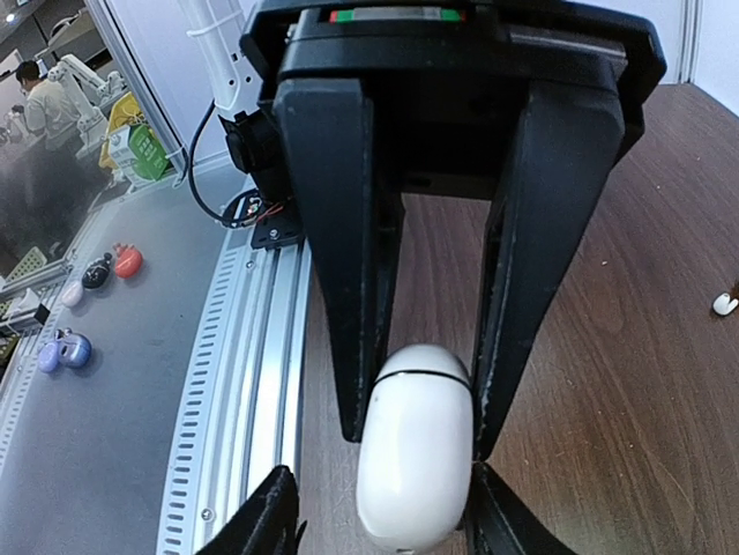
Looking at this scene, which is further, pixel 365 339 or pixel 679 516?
pixel 679 516

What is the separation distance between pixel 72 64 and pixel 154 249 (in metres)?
0.909

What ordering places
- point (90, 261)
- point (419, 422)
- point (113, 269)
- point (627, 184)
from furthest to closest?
point (90, 261)
point (113, 269)
point (627, 184)
point (419, 422)

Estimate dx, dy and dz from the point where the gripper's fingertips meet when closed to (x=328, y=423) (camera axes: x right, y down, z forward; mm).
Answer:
(-39, 62, 200)

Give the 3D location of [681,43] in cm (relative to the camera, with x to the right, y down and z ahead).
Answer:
(59.2, -44.7, 50.0)

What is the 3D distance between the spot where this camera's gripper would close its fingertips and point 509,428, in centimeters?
19.5

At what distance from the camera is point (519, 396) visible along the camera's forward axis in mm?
268

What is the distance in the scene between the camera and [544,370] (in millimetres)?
275

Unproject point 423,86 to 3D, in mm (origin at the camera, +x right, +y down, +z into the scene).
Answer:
(9, -37, 71)

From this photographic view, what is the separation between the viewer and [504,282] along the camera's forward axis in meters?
0.072

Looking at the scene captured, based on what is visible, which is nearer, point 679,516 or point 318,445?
point 679,516

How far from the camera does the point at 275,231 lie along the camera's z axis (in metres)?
0.451

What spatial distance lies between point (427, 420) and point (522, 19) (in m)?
0.082

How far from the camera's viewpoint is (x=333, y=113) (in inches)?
2.70

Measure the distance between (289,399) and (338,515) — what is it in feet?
0.355

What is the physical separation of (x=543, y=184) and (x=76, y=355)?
0.531 m

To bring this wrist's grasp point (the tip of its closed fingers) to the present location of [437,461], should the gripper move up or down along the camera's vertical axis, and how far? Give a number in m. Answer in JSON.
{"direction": "up", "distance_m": 0.022}

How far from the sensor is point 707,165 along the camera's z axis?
0.368m

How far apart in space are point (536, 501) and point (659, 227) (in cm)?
29.8

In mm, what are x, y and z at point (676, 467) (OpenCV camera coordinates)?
(210, 134, 194)

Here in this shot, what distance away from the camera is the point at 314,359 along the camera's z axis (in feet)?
1.105

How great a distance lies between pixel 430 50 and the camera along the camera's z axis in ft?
0.216

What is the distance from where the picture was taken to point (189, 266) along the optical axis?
473mm

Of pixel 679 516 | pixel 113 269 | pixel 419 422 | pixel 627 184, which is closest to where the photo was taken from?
pixel 419 422

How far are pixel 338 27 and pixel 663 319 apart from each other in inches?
13.10

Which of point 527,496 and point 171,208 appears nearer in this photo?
point 527,496

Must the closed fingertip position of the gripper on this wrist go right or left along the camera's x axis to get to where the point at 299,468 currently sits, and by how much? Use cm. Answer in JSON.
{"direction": "left", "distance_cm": 5.9}
